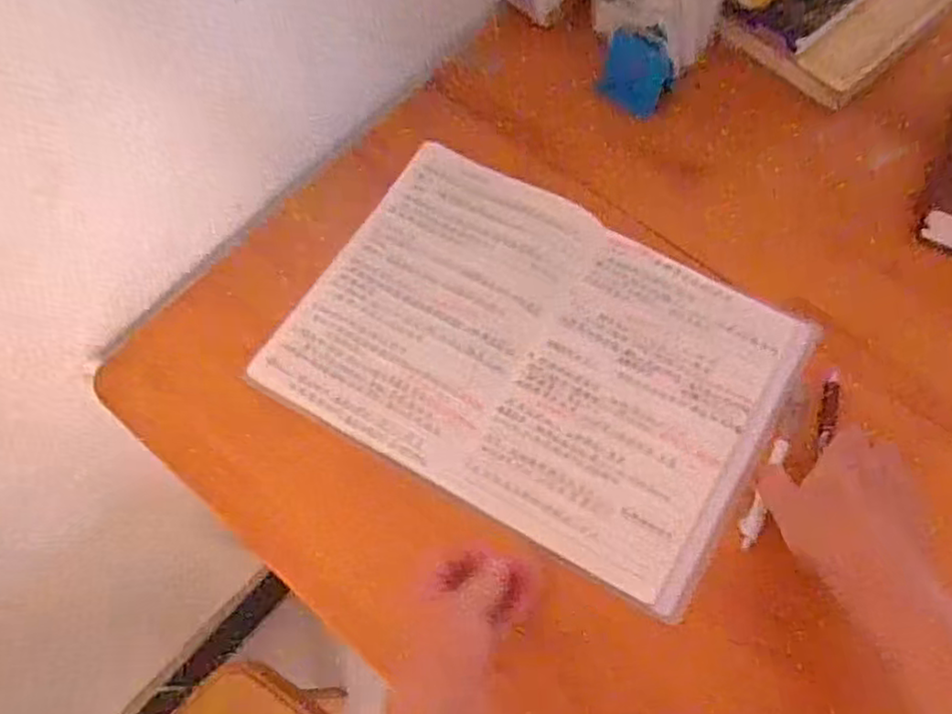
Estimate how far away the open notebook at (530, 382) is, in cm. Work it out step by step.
Opposite edges: (332, 259), (750, 476)
Real span ≈ 36.7 cm
Apparent span = sqrt((750 - 332)^2 + (476 - 259)^2) = 471 px
Focal length ≈ 690 px
Depth = focal length * real span / apparent span = 690 * 36.7 / 471 = 53.8 cm
